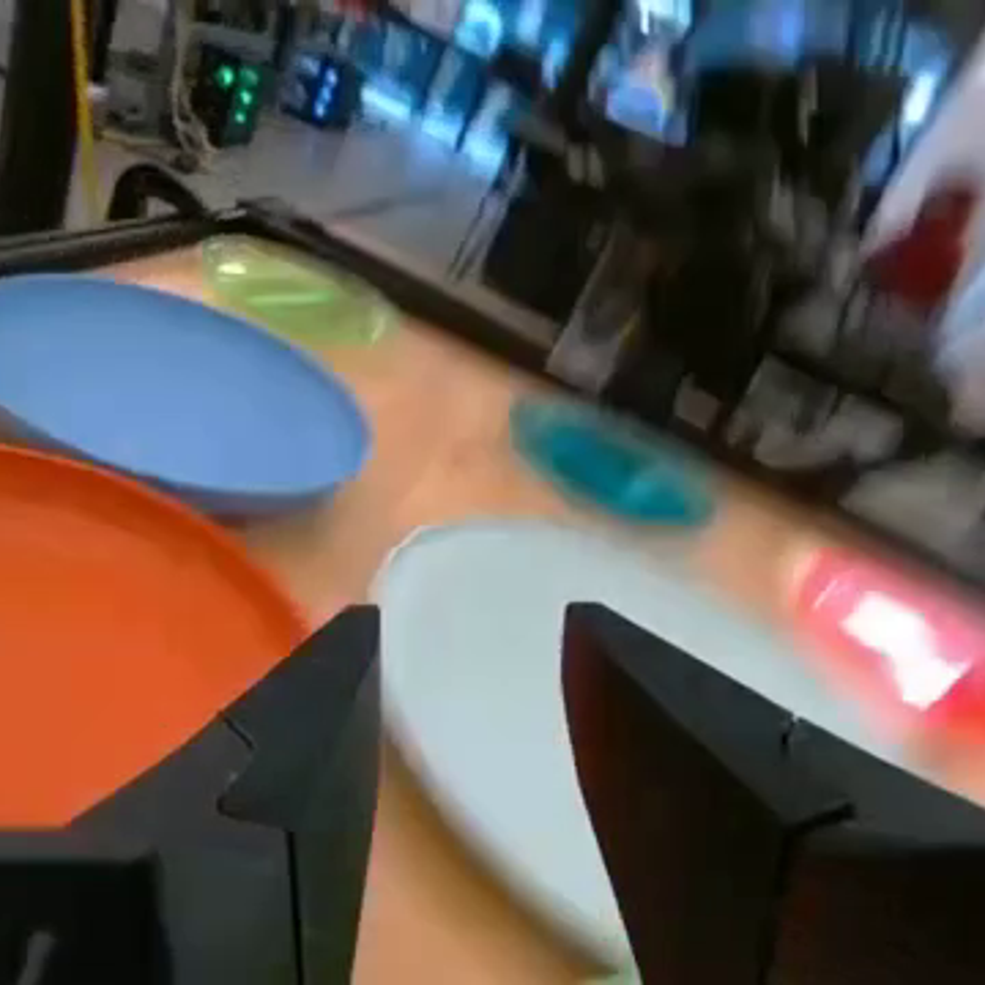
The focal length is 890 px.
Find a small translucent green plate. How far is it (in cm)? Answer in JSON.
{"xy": [302, 299], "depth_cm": 65.2}
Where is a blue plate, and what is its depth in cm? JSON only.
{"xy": [132, 378], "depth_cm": 44.8}
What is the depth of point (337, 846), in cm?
8.0
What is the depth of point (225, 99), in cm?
516.6
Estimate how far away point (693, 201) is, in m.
0.509
